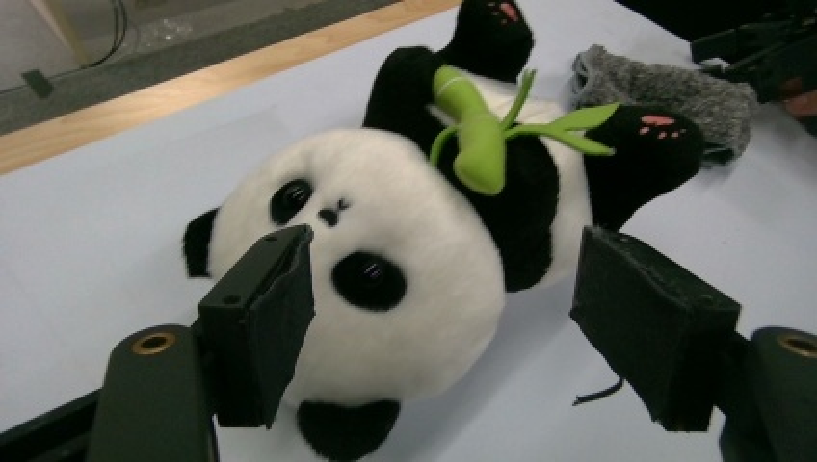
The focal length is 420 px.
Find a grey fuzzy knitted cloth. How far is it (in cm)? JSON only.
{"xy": [613, 79], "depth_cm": 35.8}
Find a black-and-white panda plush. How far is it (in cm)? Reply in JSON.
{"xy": [430, 245], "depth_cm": 16.0}
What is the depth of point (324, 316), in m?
0.159
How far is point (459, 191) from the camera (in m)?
0.177
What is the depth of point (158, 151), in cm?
29.7
